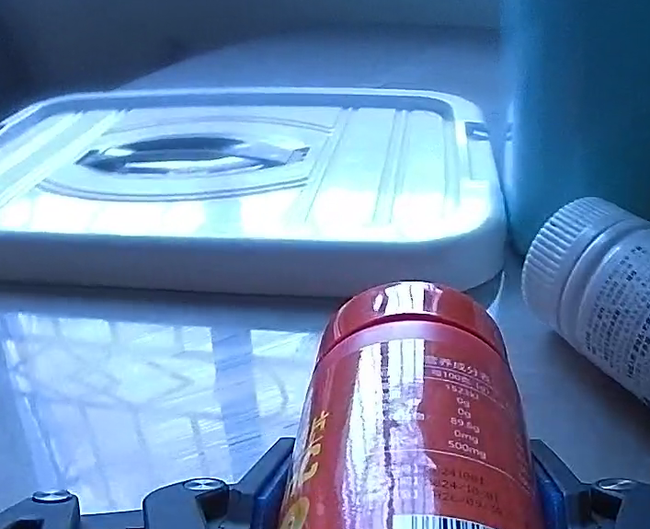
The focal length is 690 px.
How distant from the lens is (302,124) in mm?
379

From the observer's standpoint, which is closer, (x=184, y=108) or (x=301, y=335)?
(x=301, y=335)

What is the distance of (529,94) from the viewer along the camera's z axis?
0.23m

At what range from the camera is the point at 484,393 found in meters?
0.12

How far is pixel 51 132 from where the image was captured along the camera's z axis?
1.308 ft

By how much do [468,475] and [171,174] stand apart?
9.94 inches

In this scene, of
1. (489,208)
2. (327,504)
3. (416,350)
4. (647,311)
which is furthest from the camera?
(489,208)

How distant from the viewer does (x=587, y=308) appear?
0.19 m

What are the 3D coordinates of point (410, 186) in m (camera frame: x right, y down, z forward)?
(0.036, -0.034, 0.295)

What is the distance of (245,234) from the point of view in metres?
0.24

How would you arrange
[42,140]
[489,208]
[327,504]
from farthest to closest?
[42,140], [489,208], [327,504]

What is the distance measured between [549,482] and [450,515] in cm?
2.9

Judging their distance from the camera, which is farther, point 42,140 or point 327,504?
point 42,140

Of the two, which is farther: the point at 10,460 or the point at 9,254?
the point at 9,254

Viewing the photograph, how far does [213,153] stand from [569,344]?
205mm

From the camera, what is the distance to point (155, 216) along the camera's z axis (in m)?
0.28

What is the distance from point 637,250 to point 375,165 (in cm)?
16.0

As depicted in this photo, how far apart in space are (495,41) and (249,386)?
0.59m

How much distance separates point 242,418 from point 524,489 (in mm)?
102

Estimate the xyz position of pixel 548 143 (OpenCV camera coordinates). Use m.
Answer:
(0.078, -0.043, 0.234)

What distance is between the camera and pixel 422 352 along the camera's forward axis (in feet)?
0.43

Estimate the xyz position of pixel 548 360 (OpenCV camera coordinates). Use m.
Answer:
(0.069, 0.030, 0.205)

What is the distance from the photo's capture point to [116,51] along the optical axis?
0.87m
